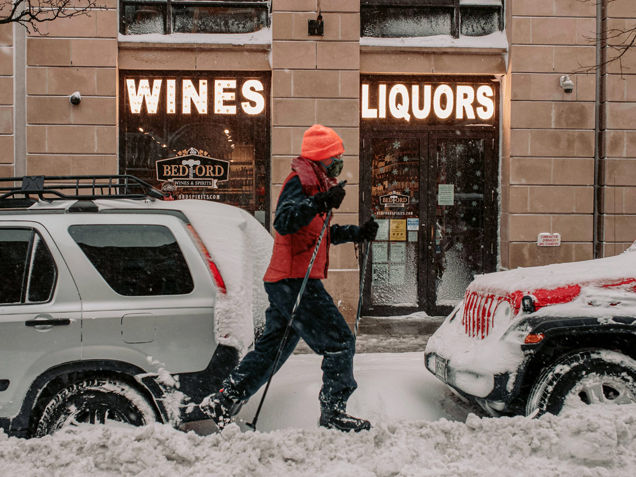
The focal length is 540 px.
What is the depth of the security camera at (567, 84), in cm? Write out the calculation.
Opposite edges: (561, 76), (572, 92)
Actual span ~ 28.9 cm
Span in the image = sqrt((572 - 561)**2 + (92 - 76)**2) = 19 px
Distance = focal length * actual span / span in the image = 540 * 28.9 / 19 = 821.4 cm
